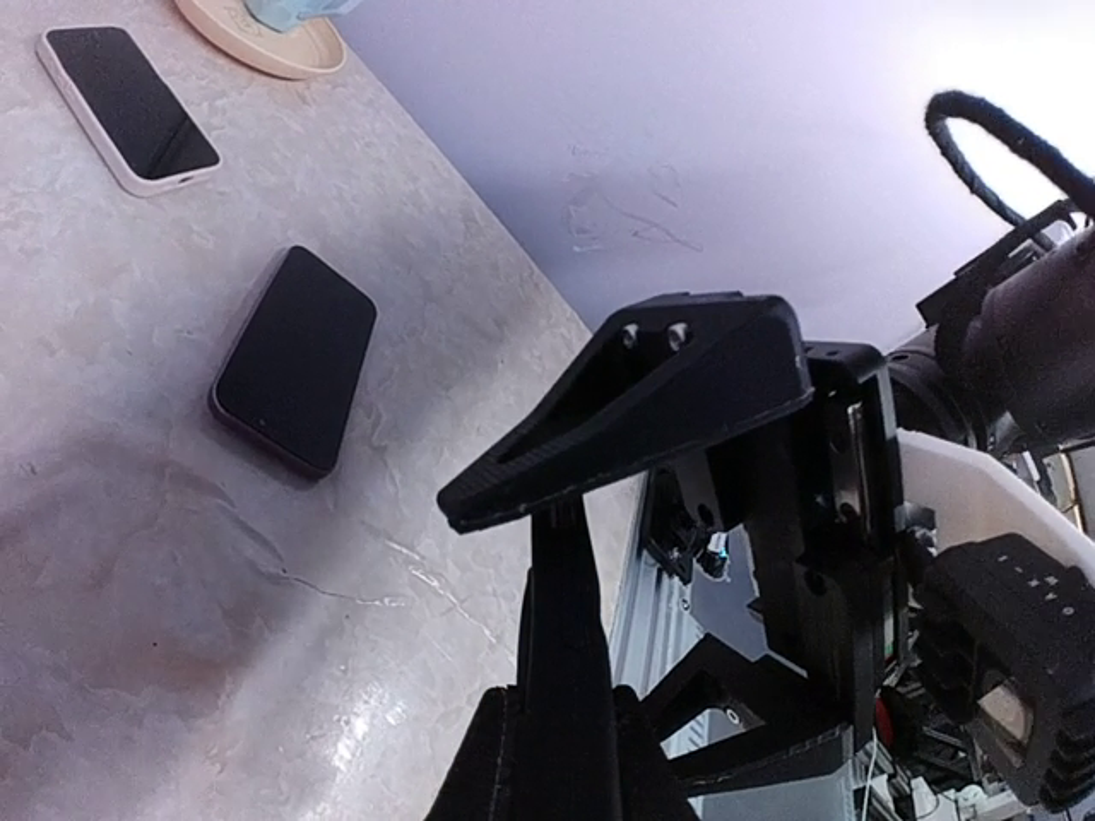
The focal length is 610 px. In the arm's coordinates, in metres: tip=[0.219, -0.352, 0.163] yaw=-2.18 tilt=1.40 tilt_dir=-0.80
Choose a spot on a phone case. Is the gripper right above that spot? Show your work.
Phone case: pixel (139, 187)
Spot straight below the gripper: (222, 785)
Error right in the picture ≈ -0.163 m
Error up in the picture ≈ 0.232 m
Picture right, in the arm's axes = (cos(yaw), sin(yaw)) = (cos(-2.18), sin(-2.18)) = (-0.572, -0.820)
Picture up, in the arm's axes = (-sin(yaw), cos(yaw)) = (0.820, -0.572)
Move = error right * picture right + error up * picture up = -0.163 * (-0.572, -0.820) + 0.232 * (0.820, -0.572) = (0.283, 0.001) m
Target = tip + move = (0.219, -0.352) + (0.283, 0.001) = (0.502, -0.351) m
Length of the move = sqrt(0.283^2 + 0.001^2) = 0.283 m
Lined up (within 0.02 m)? 0.283 >= 0.02, so no
